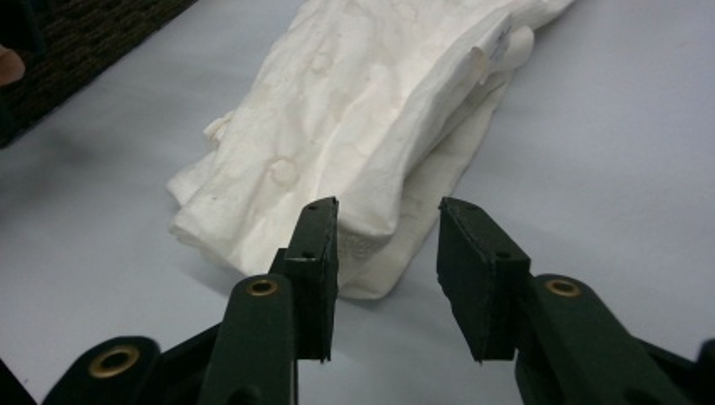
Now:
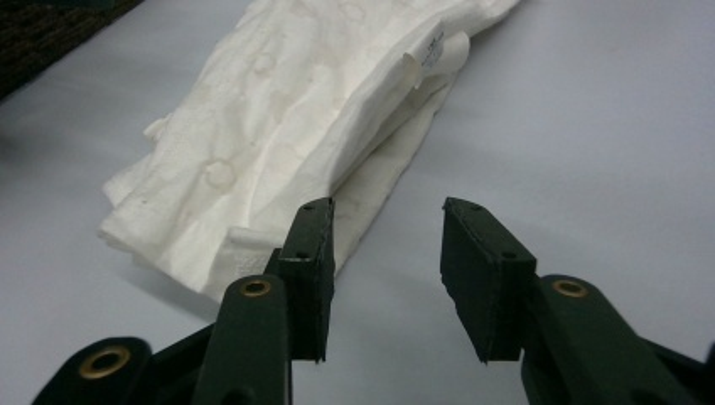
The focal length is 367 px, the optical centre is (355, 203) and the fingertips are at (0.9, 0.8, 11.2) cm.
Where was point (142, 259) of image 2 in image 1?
[213, 254]
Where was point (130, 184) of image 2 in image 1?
[195, 182]
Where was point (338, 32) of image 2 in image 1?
[392, 32]
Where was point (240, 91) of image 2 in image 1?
[299, 91]
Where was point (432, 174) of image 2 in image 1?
[494, 174]
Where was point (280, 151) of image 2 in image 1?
[342, 149]
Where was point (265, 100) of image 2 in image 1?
[324, 99]
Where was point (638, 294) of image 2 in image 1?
out of view
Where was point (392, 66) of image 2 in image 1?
[460, 60]
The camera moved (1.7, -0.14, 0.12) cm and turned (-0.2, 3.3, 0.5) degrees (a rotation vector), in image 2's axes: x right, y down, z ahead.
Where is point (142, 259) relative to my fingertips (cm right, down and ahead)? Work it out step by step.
Match in image 1: (213, 254)
Lens distortion: small
Corrected for the turn = (213, 254) rotated by (0.2, -3.3, -0.5) degrees = (189, 255)
Shift in x = 189 - 142 = 47 px
Pixels from centre = 189 - 355 = -166 px
Depth = (focal length * move right - pixels from centre * move ahead) / shift = (367 * 1.7 - (-166) * 0.12) / 47 = (623.9 - (-19.92)) / 47 = 643.82 / 47 = 13.7 cm
Right of the camera = (x - centre x) * depth / focal length = (142 - 355) * 13.7 / 367 = -8.0 cm
Down from the camera = (y - centre y) * depth / focal length = (259 - 203) * 13.7 / 367 = 2.1 cm
From the fingertips = (right, down, depth) - fingertips = (-8.0, 2.1, 13.7) - (0.9, 0.8, 11.2) = (-8.9, 1.3, 2.5) cm
Between the fingers? no
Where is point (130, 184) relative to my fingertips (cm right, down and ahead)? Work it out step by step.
Match in image 1: (195, 182)
Lens distortion: small
Corrected for the turn = (195, 182) rotated by (0.2, -3.3, -0.5) degrees = (169, 182)
Shift in x = 169 - 130 = 39 px
Pixels from centre = 169 - 355 = -186 px
Depth = (focal length * move right - pixels from centre * move ahead) / shift = (367 * 1.7 - (-186) * 0.12) / 39 = (623.9 - (-22.32)) / 39 = 646.22 / 39 = 16.6 cm
Right of the camera = (x - centre x) * depth / focal length = (130 - 355) * 16.6 / 367 = -10.2 cm
Down from the camera = (y - centre y) * depth / focal length = (184 - 203) * 16.6 / 367 = -0.9 cm
From the fingertips = (right, down, depth) - fingertips = (-10.2, -0.9, 16.6) - (0.9, 0.8, 11.2) = (-11.1, -1.7, 5.4) cm
Between the fingers? no
